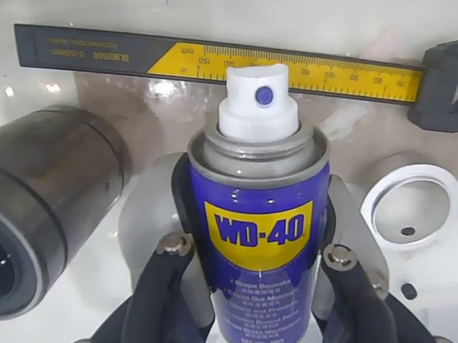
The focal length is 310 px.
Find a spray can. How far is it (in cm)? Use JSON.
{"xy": [257, 165], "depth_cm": 8.7}
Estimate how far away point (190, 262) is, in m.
0.097
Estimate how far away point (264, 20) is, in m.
0.120
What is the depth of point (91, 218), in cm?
10.7
